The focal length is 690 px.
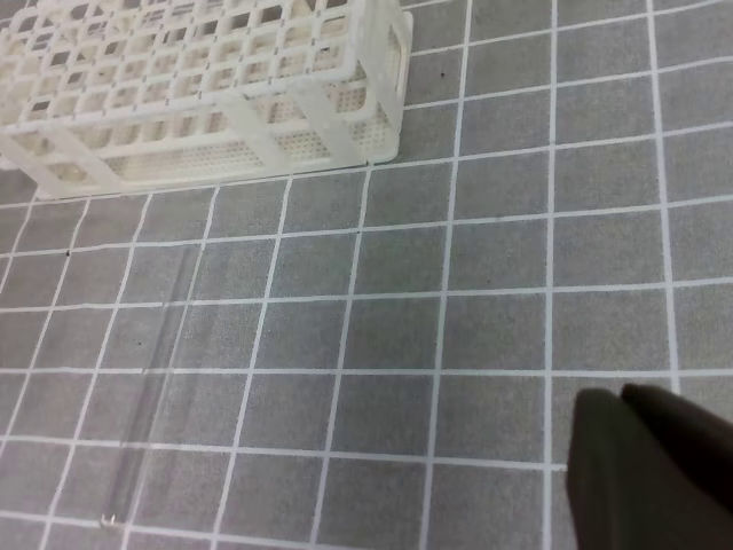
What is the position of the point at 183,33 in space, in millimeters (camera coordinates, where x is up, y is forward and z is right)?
(143, 386, -94)

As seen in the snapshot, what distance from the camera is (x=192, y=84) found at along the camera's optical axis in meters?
0.360

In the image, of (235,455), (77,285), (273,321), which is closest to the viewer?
(235,455)

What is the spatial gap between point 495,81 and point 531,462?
0.201m

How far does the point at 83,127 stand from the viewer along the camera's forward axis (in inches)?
15.13

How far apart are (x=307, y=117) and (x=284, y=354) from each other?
118 mm

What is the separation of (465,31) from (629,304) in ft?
0.621

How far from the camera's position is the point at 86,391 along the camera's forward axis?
377 mm

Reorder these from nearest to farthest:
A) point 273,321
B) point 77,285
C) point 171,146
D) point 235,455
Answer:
1. point 235,455
2. point 273,321
3. point 171,146
4. point 77,285

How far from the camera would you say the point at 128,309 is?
0.392m

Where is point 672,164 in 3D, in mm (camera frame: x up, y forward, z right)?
(58, 313, 142)

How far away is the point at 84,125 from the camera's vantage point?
0.380 m

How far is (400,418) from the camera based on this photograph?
0.307 metres

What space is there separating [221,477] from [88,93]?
22.2 cm

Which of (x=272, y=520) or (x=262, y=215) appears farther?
(x=262, y=215)

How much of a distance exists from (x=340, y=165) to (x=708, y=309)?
0.635 feet

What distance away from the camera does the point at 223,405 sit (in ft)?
1.124

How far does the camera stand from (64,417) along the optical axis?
37.4cm

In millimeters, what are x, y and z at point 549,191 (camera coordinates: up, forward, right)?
(48, 330, 92)

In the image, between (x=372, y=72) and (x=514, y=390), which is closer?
(x=514, y=390)

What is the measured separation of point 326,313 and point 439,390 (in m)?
0.071

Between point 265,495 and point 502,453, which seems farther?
point 265,495

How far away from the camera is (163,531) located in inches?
12.76
